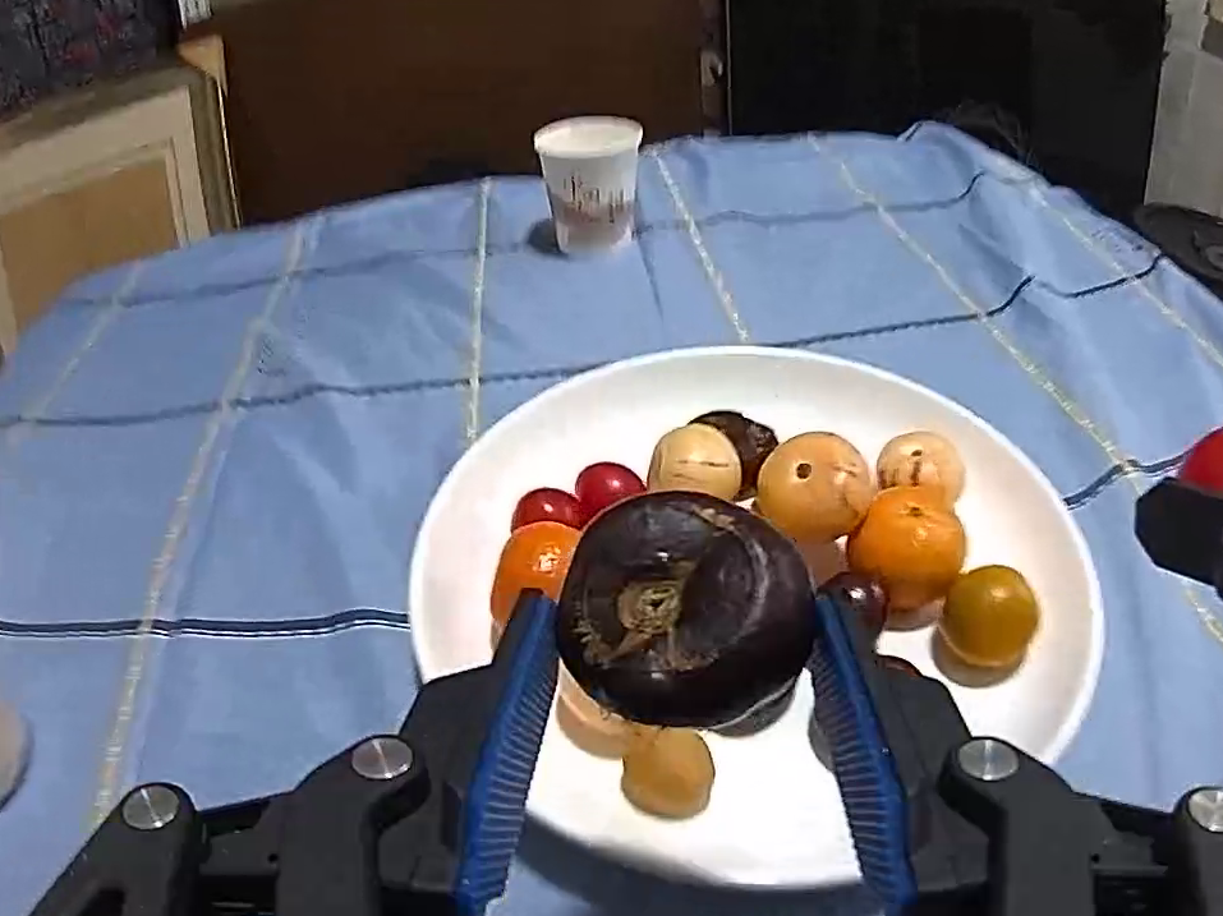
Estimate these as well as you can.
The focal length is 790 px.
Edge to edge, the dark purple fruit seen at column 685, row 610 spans 4 cm.
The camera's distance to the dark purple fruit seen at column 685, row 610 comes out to 11 cm.
